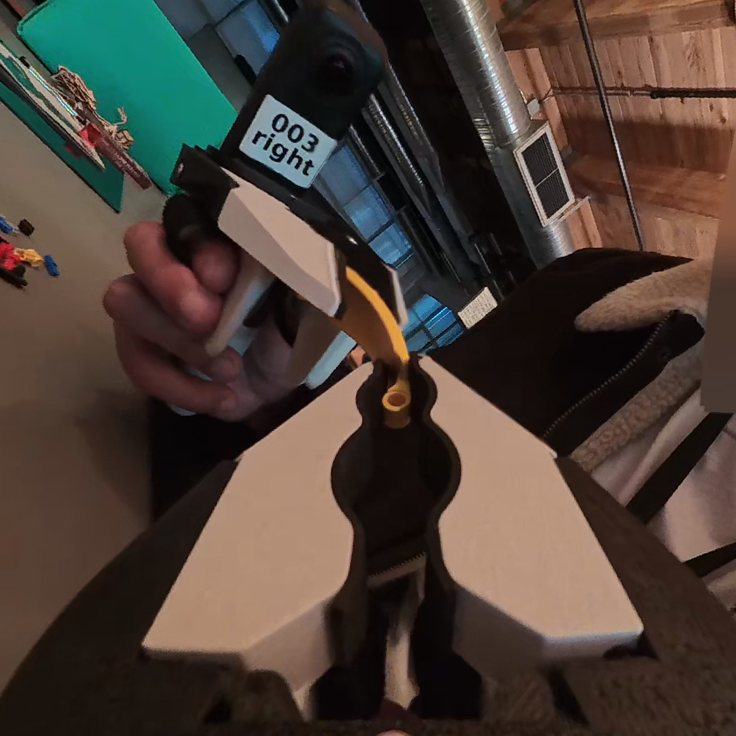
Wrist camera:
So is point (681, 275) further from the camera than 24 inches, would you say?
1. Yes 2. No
2
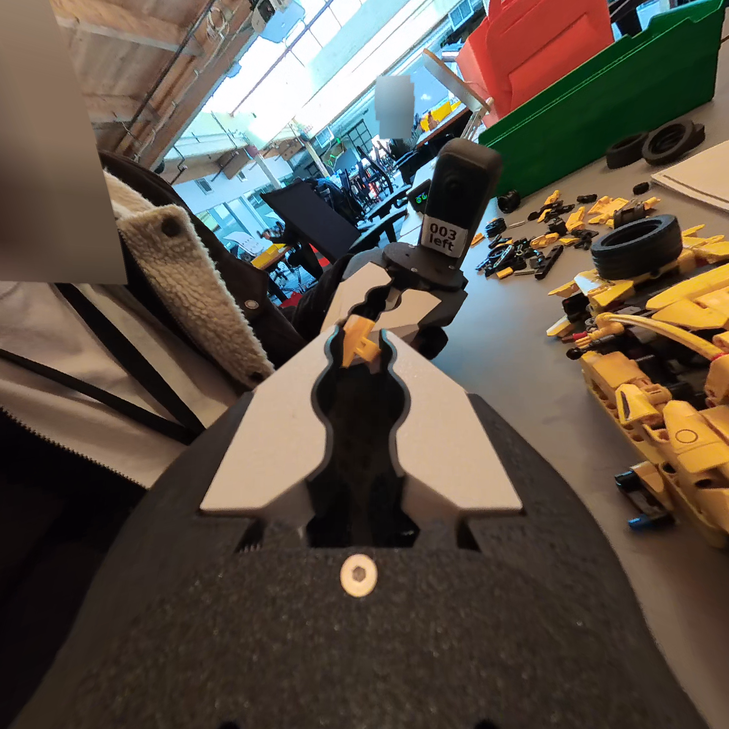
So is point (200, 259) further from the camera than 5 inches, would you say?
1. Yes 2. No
1
